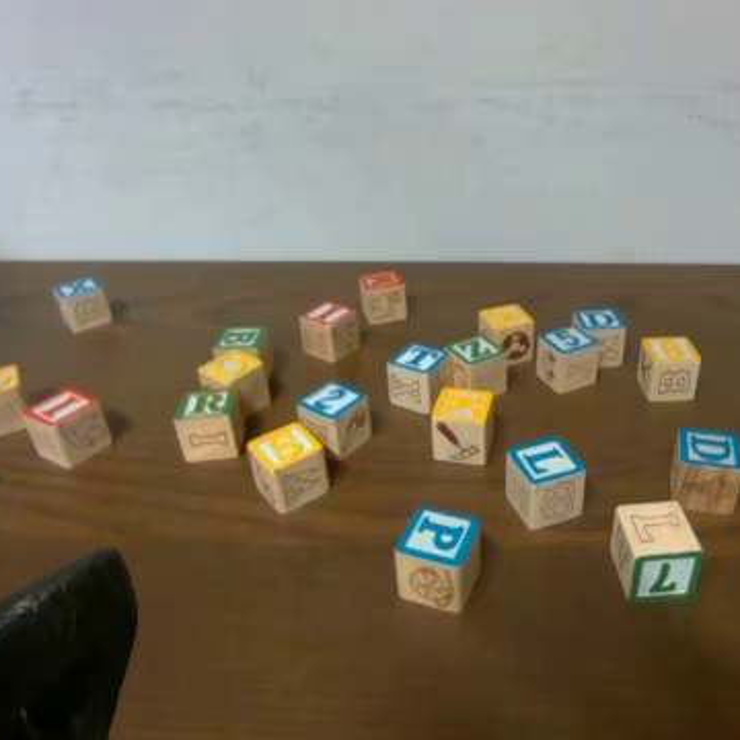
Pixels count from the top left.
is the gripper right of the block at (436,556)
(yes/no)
yes
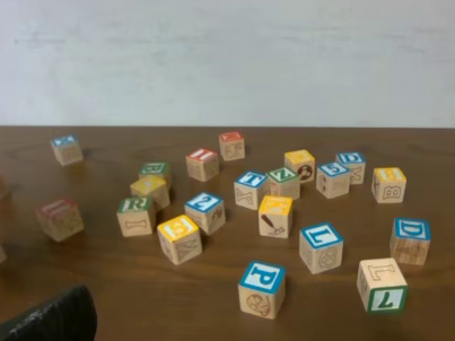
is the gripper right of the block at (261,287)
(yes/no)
yes
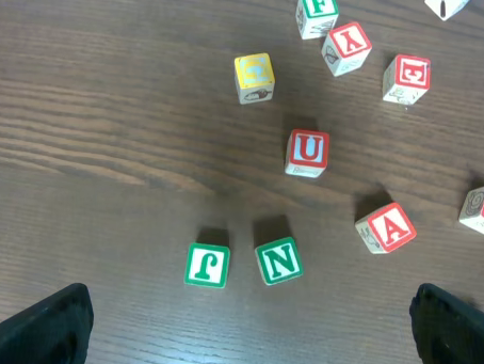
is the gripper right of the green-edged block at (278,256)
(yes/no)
no
